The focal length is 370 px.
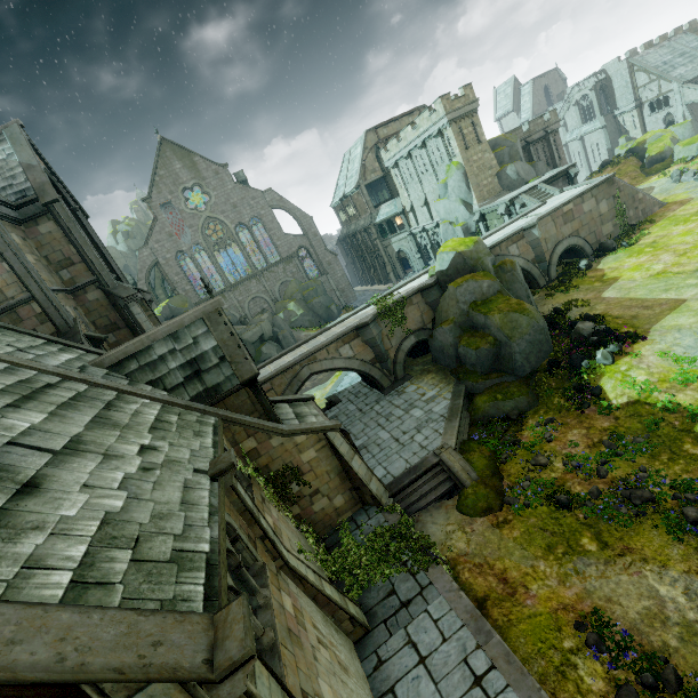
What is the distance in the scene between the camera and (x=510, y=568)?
11658 mm

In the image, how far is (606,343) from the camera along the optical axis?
17016mm

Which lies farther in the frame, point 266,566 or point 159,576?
point 266,566

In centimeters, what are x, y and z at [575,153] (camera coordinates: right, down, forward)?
(4096, -3540, 6585)

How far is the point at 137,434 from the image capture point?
935cm

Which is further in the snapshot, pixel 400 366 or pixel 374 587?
pixel 400 366

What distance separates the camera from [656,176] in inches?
1501

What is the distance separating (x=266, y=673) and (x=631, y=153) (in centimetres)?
5903

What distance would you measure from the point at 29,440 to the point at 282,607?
20.9 feet

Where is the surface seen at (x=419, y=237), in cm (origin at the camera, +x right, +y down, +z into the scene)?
(957, -1515, 4922)

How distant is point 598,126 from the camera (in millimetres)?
60331

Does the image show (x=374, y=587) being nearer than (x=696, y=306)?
Yes

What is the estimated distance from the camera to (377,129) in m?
50.6

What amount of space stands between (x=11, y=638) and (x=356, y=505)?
42.2ft

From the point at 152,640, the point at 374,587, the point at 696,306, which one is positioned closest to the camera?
the point at 152,640

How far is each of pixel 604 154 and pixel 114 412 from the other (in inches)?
3145

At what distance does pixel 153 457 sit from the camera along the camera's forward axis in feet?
27.9

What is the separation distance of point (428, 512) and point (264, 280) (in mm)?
43762

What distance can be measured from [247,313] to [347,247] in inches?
870

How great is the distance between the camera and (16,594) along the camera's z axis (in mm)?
4277

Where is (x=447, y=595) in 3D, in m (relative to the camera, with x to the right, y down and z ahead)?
(2.86, 7.17, 10.71)

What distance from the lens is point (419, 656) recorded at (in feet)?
31.6

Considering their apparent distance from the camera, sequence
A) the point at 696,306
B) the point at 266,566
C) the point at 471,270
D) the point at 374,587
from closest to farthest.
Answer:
the point at 266,566
the point at 374,587
the point at 696,306
the point at 471,270
